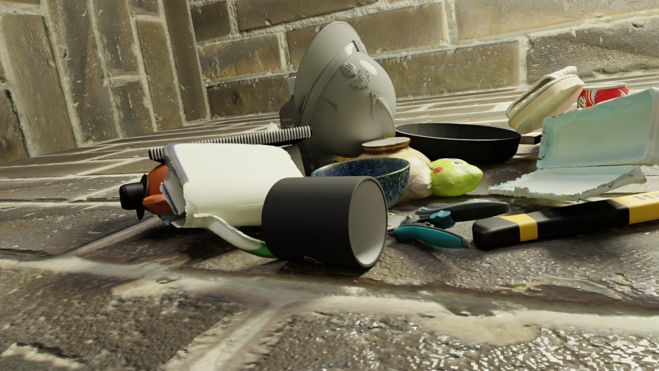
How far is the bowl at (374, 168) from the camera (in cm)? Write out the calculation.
Endpoints: (318, 168), (398, 201)
True size ≈ 10.0 cm
Size in pixels = √((398 - 318)² + (201 - 168)²) = 87 px
Focal length ≈ 470 px
Depth = focal length × true size / size in pixels = 470 × 10.0 / 87 = 54.0 cm
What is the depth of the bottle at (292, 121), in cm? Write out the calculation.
Endpoints: (289, 76), (332, 162)
True size ≈ 17.3 cm
Size in pixels = √((332 - 289)² + (162 - 76)²) = 96 px
Depth = focal length × true size / size in pixels = 470 × 17.3 / 96 = 84.7 cm
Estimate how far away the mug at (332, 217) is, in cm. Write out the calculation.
Endpoints: (261, 222), (387, 222)
True size ≈ 11.6 cm
Size in pixels = 387 - 261 = 126 px
Depth = focal length × true size / size in pixels = 470 × 11.6 / 126 = 43.3 cm
